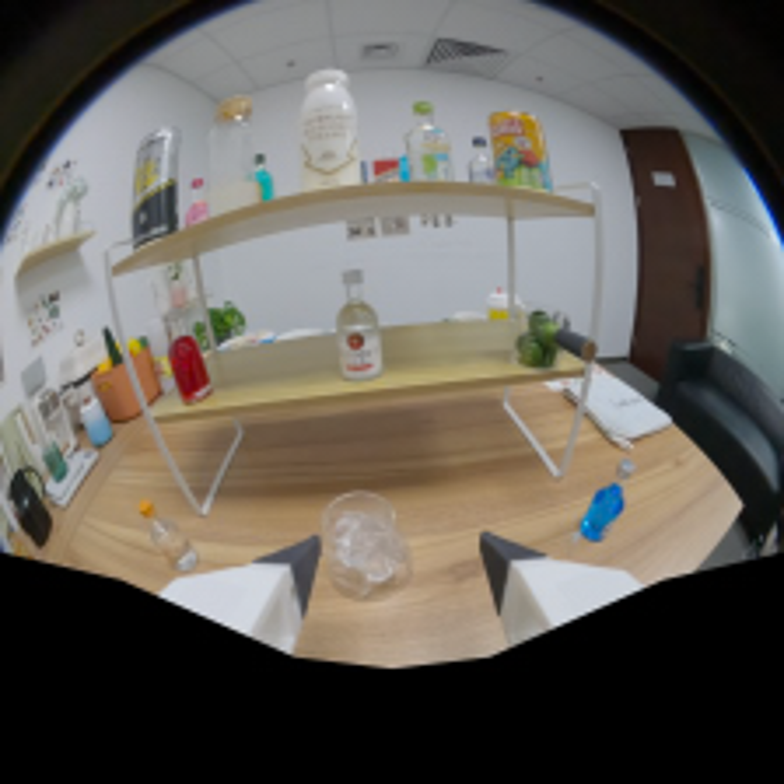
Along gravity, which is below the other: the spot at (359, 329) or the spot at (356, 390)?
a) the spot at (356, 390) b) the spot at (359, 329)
a
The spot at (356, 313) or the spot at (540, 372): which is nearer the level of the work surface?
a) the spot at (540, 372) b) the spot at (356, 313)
a
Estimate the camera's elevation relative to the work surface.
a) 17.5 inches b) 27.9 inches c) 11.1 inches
c
